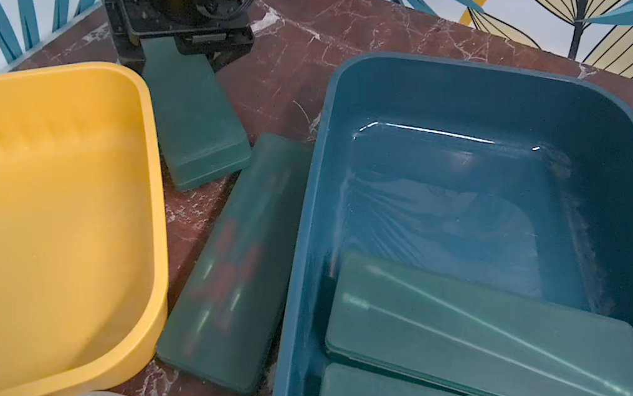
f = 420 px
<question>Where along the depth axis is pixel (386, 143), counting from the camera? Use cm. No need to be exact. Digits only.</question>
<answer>41</answer>
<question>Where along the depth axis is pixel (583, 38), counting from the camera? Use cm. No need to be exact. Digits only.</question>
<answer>55</answer>
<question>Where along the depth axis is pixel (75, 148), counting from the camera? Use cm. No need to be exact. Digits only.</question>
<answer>37</answer>
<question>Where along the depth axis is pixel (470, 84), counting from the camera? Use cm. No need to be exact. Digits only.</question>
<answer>38</answer>
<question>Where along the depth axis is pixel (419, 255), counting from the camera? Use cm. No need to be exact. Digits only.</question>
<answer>35</answer>
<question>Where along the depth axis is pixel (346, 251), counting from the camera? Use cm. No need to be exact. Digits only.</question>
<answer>34</answer>
